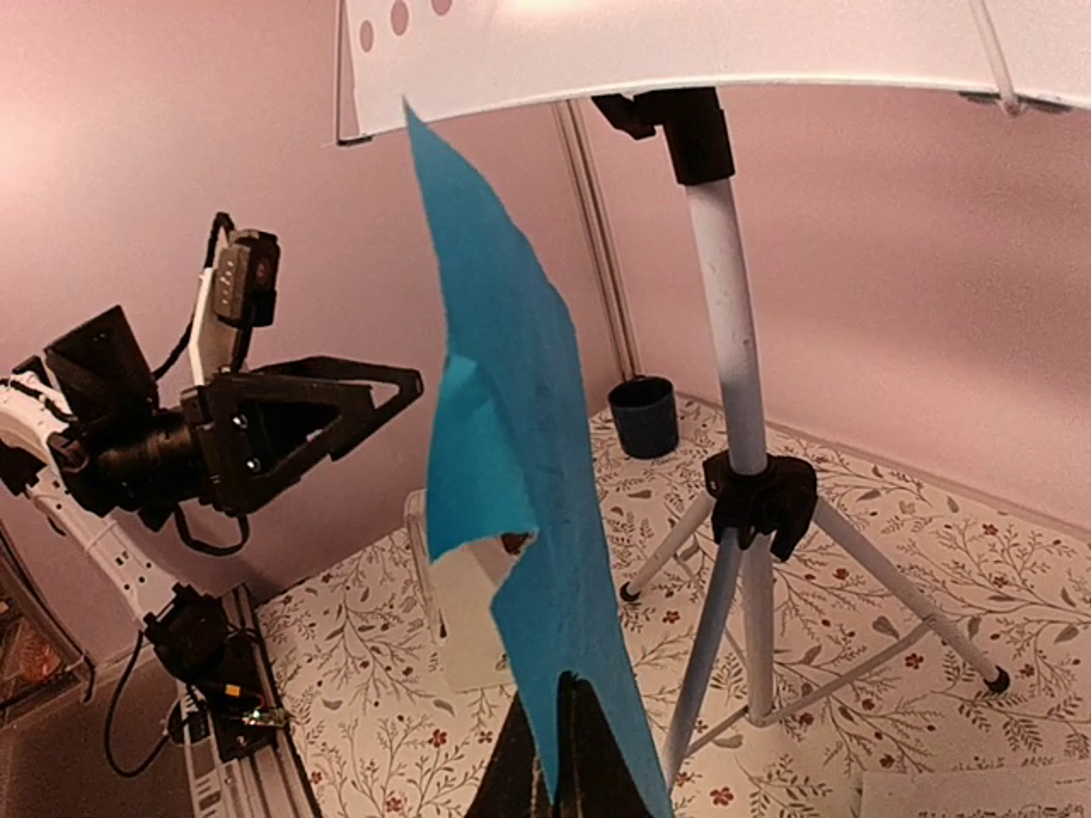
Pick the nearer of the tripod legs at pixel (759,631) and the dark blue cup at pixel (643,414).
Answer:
tripod legs
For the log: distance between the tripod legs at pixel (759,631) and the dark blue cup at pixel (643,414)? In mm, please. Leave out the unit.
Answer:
449
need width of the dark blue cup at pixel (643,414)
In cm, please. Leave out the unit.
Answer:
8.2
